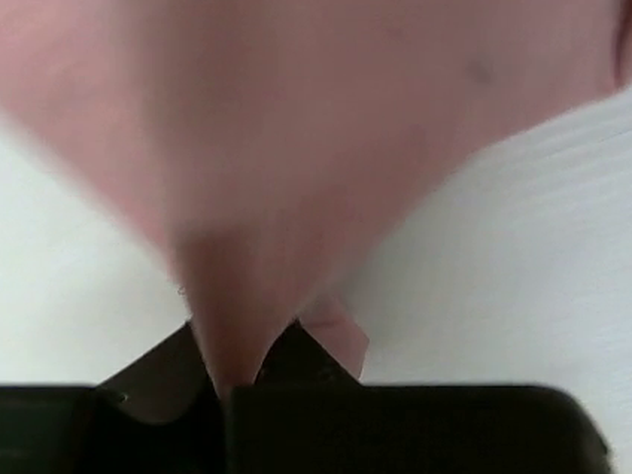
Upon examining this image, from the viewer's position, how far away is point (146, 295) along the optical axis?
194 mm

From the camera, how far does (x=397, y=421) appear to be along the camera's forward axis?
3.4 cm

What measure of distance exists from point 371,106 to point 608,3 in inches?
2.09

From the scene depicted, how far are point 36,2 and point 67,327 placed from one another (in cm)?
11.7

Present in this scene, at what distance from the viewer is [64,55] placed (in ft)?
0.476

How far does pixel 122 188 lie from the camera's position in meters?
0.166

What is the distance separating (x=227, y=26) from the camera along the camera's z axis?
0.136 metres

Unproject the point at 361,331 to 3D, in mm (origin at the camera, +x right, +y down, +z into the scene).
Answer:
(14, 30, 191)

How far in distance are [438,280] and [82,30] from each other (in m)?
0.119

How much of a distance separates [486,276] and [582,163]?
42 millimetres

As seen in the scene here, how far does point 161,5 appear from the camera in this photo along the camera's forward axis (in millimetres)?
135

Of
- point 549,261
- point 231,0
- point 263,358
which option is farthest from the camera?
point 549,261

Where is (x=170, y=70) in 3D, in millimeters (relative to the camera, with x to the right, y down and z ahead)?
(-36, -42, 143)

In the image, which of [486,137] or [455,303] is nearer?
[486,137]

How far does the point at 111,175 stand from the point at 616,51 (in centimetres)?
13.1

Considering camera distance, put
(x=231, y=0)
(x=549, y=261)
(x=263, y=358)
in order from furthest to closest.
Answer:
1. (x=549, y=261)
2. (x=231, y=0)
3. (x=263, y=358)

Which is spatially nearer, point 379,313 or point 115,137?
point 115,137

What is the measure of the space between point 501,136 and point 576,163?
22 millimetres

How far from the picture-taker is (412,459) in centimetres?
3.2

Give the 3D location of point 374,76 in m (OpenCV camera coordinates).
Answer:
(0.014, -0.038, 0.139)

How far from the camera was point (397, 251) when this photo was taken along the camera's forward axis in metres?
0.171

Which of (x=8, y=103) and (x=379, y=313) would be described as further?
(x=379, y=313)

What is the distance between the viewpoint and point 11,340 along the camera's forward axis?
0.713ft
